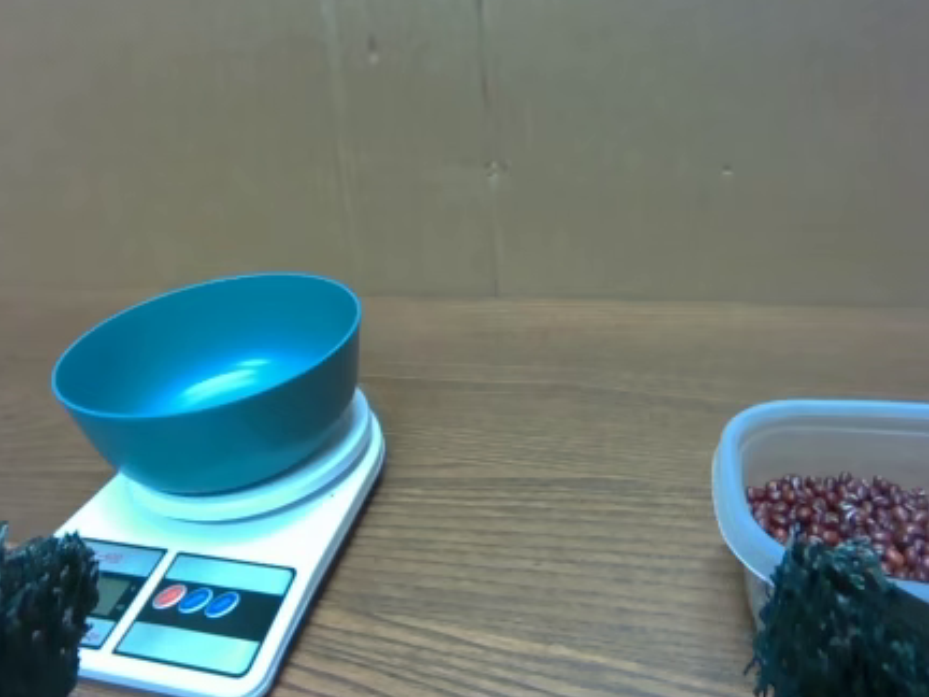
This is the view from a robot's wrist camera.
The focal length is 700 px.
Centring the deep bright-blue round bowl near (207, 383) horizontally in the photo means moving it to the right.
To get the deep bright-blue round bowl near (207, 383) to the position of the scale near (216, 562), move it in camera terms 1.6 inches right, 3.0 inches down and 4.5 inches back.
